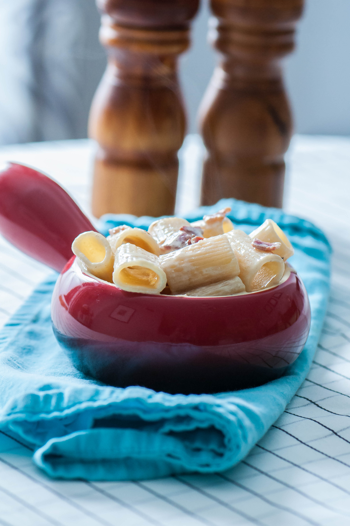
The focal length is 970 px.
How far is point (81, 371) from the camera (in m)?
0.413
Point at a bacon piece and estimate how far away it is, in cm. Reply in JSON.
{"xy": [180, 240], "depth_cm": 41.8}
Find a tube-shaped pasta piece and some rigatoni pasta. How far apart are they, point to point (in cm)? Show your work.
Tube-shaped pasta piece: pixel (199, 264), depth ≈ 39.4 cm
Rigatoni pasta: pixel (187, 256), depth ≈ 39.5 cm
Offset across the image ≈ 0.6 cm
Depth offset = 39.5 - 39.4 = 0.1 cm
Total distance = sqrt(offset across the image^2 + depth offset^2) = sqrt(0.6^2 + 0.1^2) = 0.6 cm
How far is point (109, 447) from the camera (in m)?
0.361
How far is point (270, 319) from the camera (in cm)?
39.8
